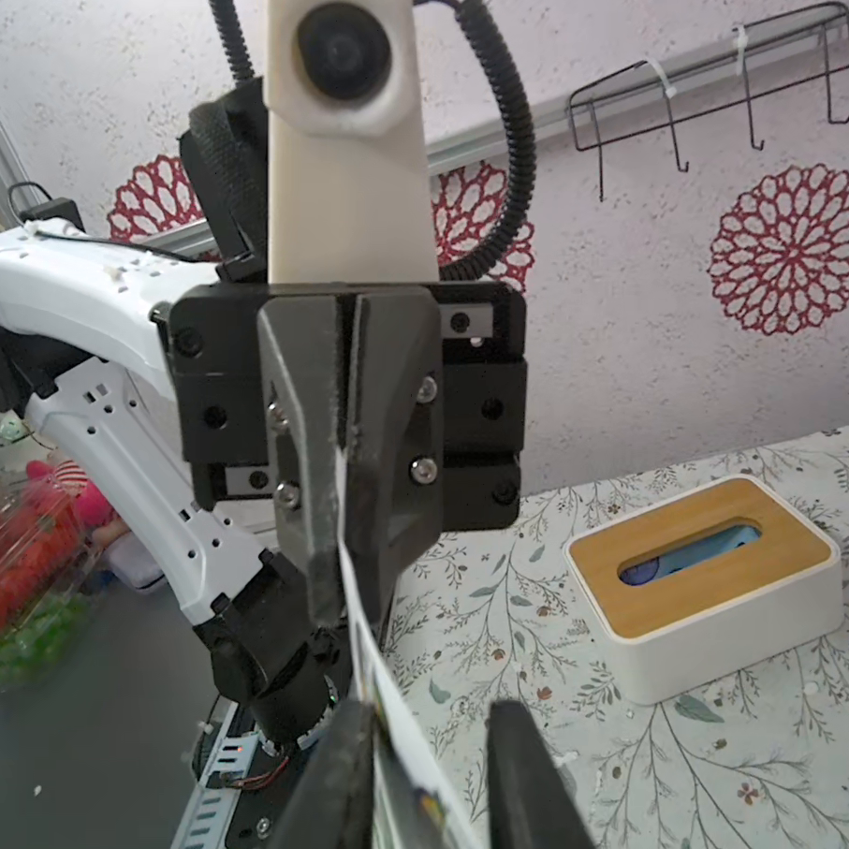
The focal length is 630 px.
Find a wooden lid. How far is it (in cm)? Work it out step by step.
Location: (640, 609)
Opposite edges: (592, 594), (793, 512)
Apparent span = sqrt((793 - 592)^2 + (594 - 512)^2) = 217 px
Actual span: about 17.1 cm
Depth = focal length * actual span / apparent span = 630 * 17.1 / 217 = 49.6 cm
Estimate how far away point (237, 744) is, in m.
0.551
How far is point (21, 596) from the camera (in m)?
0.715
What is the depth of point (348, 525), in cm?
11.7
